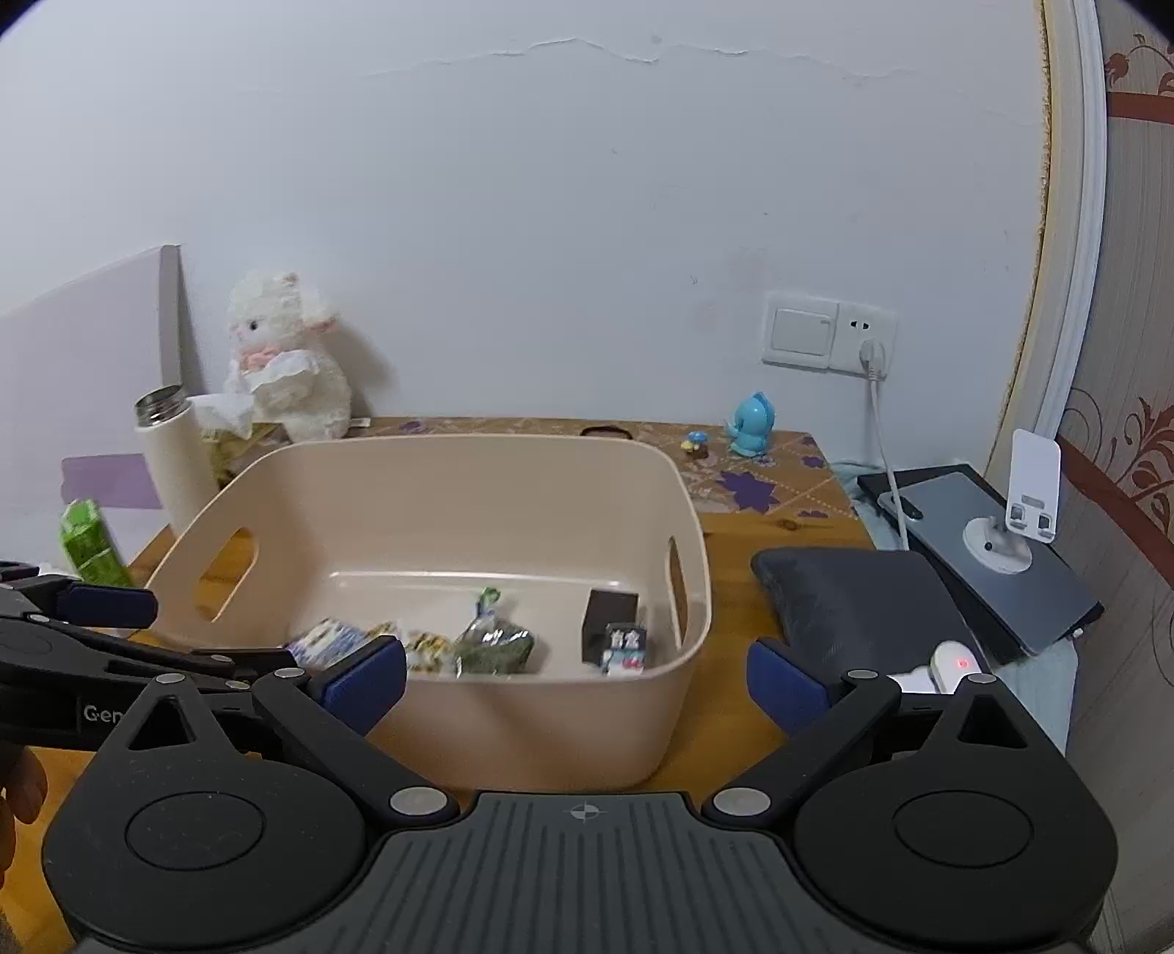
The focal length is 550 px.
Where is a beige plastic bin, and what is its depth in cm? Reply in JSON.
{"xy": [660, 734], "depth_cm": 23.9}
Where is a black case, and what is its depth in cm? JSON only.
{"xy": [858, 609], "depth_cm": 31.7}
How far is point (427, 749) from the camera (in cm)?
23.0
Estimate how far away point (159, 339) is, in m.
0.55
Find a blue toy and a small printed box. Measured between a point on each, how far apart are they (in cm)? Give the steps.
Blue toy: pixel (751, 425), depth: about 57.2 cm
Small printed box: pixel (624, 649), depth: about 30.7 cm
Difference in the image plane: about 23.6 cm
Depth difference = 57.2 - 30.7 = 26.5 cm
Straight-line distance = sqrt(difference in the image plane^2 + depth difference^2) = sqrt(23.6^2 + 26.5^2) = 35.5 cm
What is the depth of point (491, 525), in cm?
39.6
